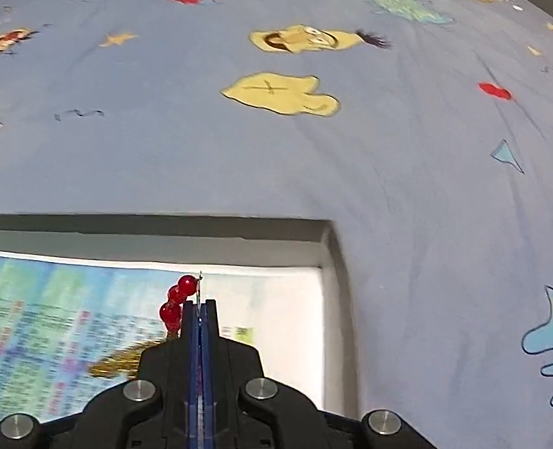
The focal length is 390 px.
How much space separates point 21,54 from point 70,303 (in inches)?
18.05

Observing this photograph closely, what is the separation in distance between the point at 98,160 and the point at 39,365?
0.163 meters

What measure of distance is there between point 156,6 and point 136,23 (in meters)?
0.075

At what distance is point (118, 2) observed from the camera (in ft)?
1.811

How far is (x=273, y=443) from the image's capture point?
7.0 centimetres

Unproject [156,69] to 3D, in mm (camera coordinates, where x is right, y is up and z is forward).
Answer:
(-117, 160, 363)

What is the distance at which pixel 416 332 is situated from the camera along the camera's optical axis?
7.00 inches

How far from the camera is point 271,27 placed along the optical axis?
1.425 feet

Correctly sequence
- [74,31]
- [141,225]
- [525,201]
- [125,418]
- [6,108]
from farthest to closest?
1. [74,31]
2. [6,108]
3. [525,201]
4. [141,225]
5. [125,418]

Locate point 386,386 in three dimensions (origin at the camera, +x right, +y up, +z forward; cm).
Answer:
(5.2, -7.1, 16.0)

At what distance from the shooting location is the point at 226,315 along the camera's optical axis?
7.15 inches

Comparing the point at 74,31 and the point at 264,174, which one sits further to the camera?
the point at 74,31

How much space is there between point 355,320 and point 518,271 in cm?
13.2

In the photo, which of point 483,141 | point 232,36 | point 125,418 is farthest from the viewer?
point 232,36

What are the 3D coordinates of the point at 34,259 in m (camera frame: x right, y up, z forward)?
(-0.145, -0.022, 0.202)

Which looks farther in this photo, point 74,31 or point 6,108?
point 74,31

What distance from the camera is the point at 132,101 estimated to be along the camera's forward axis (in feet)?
1.054

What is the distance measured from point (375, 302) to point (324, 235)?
0.044m

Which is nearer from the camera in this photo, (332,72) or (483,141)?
(483,141)

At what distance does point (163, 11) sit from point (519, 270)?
1.809 feet

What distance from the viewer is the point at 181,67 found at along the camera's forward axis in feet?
1.189

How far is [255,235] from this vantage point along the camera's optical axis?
186 mm

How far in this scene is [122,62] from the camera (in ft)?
1.262
